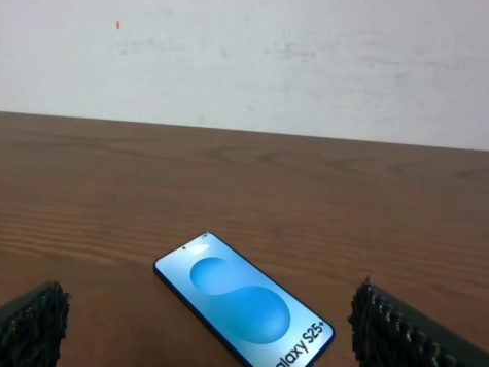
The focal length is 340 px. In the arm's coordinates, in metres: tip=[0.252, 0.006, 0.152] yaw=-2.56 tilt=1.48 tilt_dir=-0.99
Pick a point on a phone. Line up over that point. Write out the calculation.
Phone: pixel (275, 334)
Where the gripper would land: below the picture
Error right in the picture ≈ 0.058 m
Error up in the picture ≈ 0.096 m
Picture right, in the arm's axes = (cos(yaw), sin(yaw)) = (cos(-2.56), sin(-2.56)) = (-0.836, -0.549)
Picture up, in the arm's axes = (-sin(yaw), cos(yaw)) = (0.549, -0.836)
Move = error right * picture right + error up * picture up = 0.058 * (-0.836, -0.549) + 0.096 * (0.549, -0.836) = (0.004, -0.112) m
Goal = tip + move = (0.252, 0.006) + (0.004, -0.112) = (0.256, -0.106) m
Distance to move = sqrt(0.004^2 + (-0.112)^2) = 0.112 m
Lined up already (within 0.02 m)? 0.112 >= 0.02, so no
